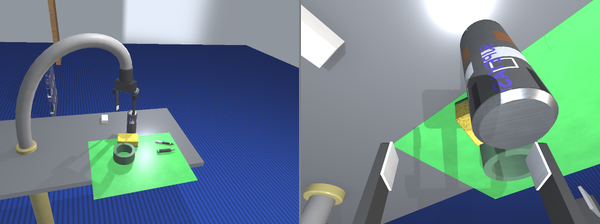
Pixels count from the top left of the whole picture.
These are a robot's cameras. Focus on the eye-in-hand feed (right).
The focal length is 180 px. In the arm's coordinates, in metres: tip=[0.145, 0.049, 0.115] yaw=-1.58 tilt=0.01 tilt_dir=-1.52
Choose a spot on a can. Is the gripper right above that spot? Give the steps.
Can: pixel (503, 89)
Going straight down, the gripper lands at: (455, 61)
Gap right in the picture ~ 0.021 m
Gap up in the picture ~ 0.047 m (measured in the arm's xy plane; from this camera angle, the point appears below the landing spot)
Picture right, in the arm's axes = (cos(yaw), sin(yaw)) = (cos(-1.58), sin(-1.58)) = (-0.009, -1.000)
Picture up, in the arm's axes = (-sin(yaw), cos(yaw)) = (1.000, -0.009)
Move = gap right * picture right + gap up * picture up = 0.021 * (-0.009, -1.000) + 0.047 * (1.000, -0.009) = (0.047, -0.021) m
New position = tip + move = (0.145, 0.049) + (0.047, -0.021) = (0.192, 0.028) m
Length of the move = sqrt(0.047**2 + (-0.021)**2) = 0.051 m
Lined up (within 0.02 m)? 0.051 >= 0.02, so no
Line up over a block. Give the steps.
Block: pixel (317, 39)
Going straight down, the gripper lands at: (455, 61)
Gap right in the picture ~ -0.143 m
Gap up in the picture ~ 0.035 m
Picture right, in the arm's axes = (cos(yaw), sin(yaw)) = (cos(-1.58), sin(-1.58)) = (-0.009, -1.000)
Picture up, in the arm's axes = (-sin(yaw), cos(yaw)) = (1.000, -0.009)
Move = gap right * picture right + gap up * picture up = -0.143 * (-0.009, -1.000) + 0.035 * (1.000, -0.009) = (0.036, 0.143) m
New position = tip + move = (0.145, 0.049) + (0.036, 0.143) = (0.181, 0.192) m
Length of the move = sqrt(0.036**2 + 0.143**2) = 0.147 m
Lined up already (within 0.02 m)? 0.147 >= 0.02, so no
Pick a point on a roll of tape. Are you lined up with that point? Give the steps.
Roll of tape: pixel (505, 165)
Going straight down, the gripper lands at: (455, 61)
Gap right in the picture ~ 0.105 m
Gap up in the picture ~ -0.209 m
Picture right, in the arm's axes = (cos(yaw), sin(yaw)) = (cos(-1.58), sin(-1.58)) = (-0.009, -1.000)
Picture up, in the arm's axes = (-sin(yaw), cos(yaw)) = (1.000, -0.009)
Move = gap right * picture right + gap up * picture up = 0.105 * (-0.009, -1.000) + (-0.209) * (1.000, -0.009) = (-0.210, -0.103) m
New position = tip + move = (0.145, 0.049) + (-0.210, -0.103) = (-0.065, -0.054) m
Length of the move = sqrt((-0.210)**2 + (-0.103)**2) = 0.234 m
Lined up (within 0.02 m)? 0.234 >= 0.02, so no
